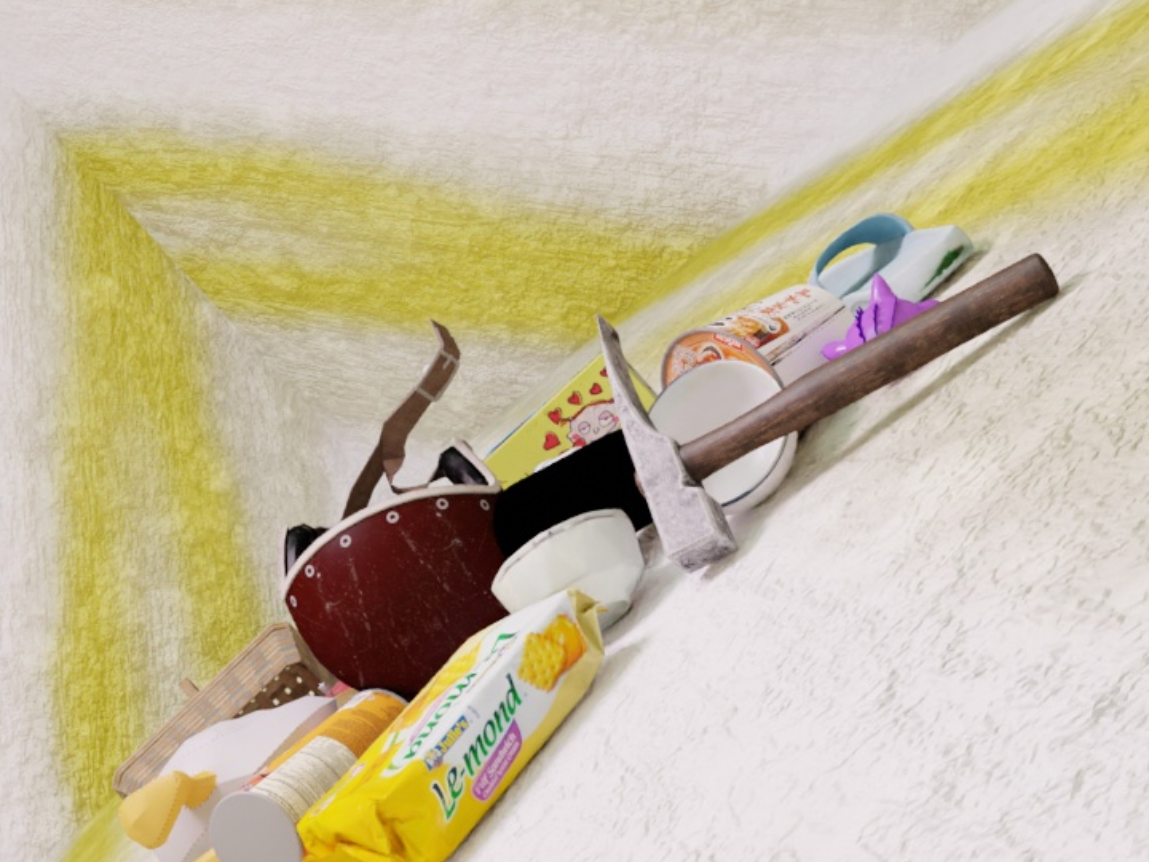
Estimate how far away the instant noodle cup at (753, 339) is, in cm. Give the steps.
Opposite edges: (652, 407), (852, 321)
True size parallel to the image plane: about 17.0 cm
Size in the image = sqrt((852 - 652)^2 + (407 - 321)^2) = 218 px
Focal length: about 1460 px
Distance = focal length * true size / size in the image = 1460 * 17.0 / 218 = 113.9 cm
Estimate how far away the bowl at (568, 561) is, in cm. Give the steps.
Opposite edges: (497, 571), (644, 571)
True size parallel to the image plane: about 10.9 cm
Size in the image = 644 - 497 = 147 px
Distance = focal length * true size / size in the image = 1460 * 10.9 / 147 = 108.3 cm
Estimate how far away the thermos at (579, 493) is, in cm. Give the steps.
Opposite edges: (493, 527), (636, 478)
True size parallel to the image plane: about 12.7 cm
Size in the image = sqrt((636 - 493)^2 + (527 - 478)^2) = 151 px
Distance = focal length * true size / size in the image = 1460 * 12.7 / 151 = 122.8 cm
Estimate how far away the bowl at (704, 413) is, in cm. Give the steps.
Opposite edges: (687, 371), (777, 487)
True size parallel to the image plane: about 10.8 cm
Size in the image = sqrt((777 - 687)^2 + (487 - 371)^2) = 147 px
Distance = focal length * true size / size in the image = 1460 * 10.8 / 147 = 107.3 cm
